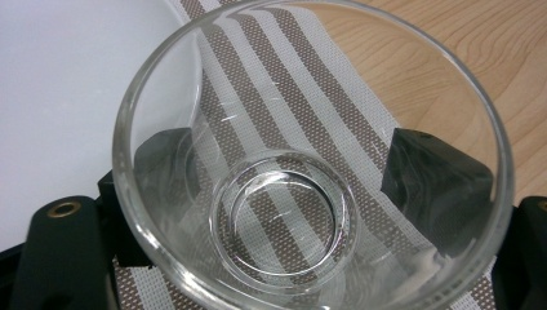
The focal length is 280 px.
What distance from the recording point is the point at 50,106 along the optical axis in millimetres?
144

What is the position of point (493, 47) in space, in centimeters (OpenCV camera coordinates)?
(14.5, -7.1, 18.4)

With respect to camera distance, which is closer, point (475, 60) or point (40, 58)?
point (40, 58)

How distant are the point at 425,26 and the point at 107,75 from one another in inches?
7.91

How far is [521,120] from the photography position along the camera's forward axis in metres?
0.162

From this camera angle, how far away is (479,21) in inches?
7.58

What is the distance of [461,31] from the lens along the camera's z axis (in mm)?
187

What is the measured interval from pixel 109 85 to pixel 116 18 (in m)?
0.047

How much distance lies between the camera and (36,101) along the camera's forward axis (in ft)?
0.474

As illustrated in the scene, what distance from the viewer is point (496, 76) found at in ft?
0.569

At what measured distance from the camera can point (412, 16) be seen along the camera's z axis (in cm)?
19.0

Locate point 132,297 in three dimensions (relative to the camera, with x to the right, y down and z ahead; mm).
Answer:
(-57, 57, 111)

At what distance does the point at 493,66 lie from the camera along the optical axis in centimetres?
17.7

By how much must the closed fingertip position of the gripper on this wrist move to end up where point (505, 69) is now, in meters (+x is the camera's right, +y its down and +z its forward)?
(0.142, -0.050, 0.069)

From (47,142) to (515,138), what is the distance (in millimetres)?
248

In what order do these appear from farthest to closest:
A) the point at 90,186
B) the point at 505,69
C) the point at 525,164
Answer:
the point at 505,69 → the point at 525,164 → the point at 90,186

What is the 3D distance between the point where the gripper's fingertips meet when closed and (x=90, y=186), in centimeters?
9.4

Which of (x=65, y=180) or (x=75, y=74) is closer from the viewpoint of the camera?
(x=65, y=180)

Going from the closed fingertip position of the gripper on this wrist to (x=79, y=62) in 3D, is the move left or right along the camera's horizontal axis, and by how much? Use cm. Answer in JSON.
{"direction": "left", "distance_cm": 11.3}

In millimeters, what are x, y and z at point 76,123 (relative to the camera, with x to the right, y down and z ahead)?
(-100, -16, 141)

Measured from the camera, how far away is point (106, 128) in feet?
0.463

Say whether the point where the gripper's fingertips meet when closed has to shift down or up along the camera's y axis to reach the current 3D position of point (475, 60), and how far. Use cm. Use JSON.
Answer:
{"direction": "up", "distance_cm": 5.6}

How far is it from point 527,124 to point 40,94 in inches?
10.62

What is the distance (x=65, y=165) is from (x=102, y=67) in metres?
0.058

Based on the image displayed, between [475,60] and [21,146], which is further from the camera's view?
[475,60]

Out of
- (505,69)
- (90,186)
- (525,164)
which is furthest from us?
(505,69)

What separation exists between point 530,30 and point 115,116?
271mm
